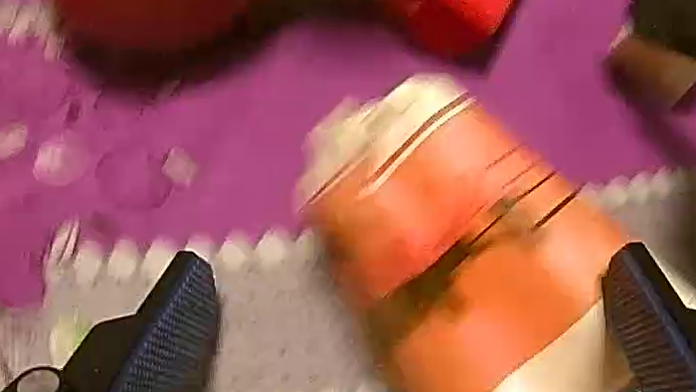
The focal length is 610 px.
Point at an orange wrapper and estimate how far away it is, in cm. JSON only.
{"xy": [469, 258], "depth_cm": 10.5}
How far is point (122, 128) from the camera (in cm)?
12.7
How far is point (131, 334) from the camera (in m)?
0.081
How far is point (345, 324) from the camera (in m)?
0.115
